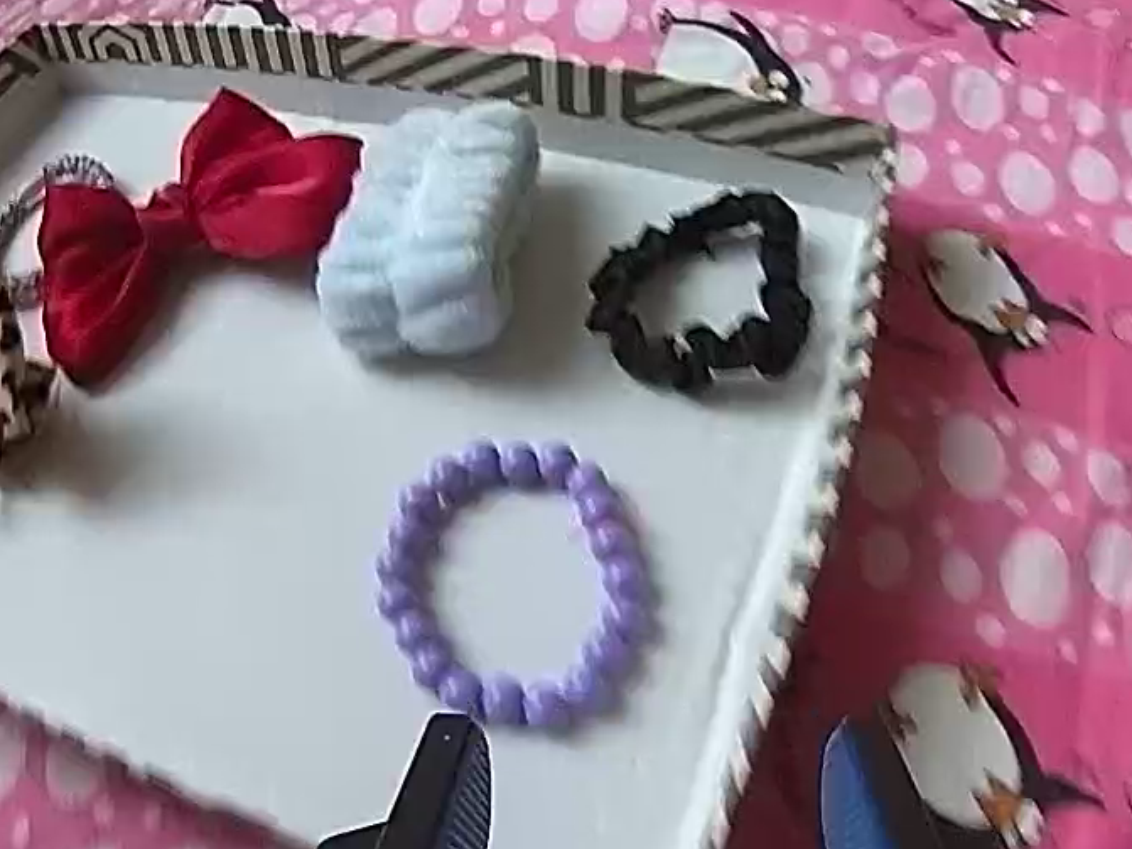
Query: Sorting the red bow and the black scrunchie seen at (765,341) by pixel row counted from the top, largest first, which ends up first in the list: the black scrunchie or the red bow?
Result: The black scrunchie
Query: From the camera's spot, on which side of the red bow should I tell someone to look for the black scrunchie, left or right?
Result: Right
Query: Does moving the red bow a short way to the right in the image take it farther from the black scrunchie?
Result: No
